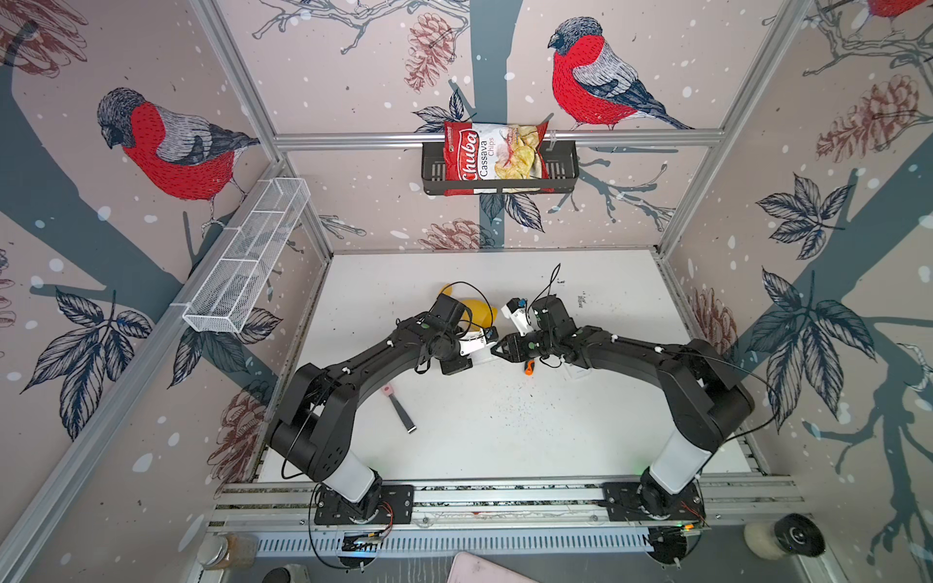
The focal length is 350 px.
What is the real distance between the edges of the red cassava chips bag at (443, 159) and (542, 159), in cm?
24.8
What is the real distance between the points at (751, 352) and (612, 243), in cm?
53.6
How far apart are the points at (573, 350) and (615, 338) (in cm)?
9.2
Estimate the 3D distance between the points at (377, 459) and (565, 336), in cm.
51.2
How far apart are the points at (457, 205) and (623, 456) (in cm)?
83.6
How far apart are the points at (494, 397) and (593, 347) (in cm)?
35.6
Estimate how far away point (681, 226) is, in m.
1.18
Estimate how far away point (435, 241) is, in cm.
125.6
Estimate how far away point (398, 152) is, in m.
1.01
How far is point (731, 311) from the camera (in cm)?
94.8
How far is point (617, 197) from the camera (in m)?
1.13
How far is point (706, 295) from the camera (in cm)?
105.1
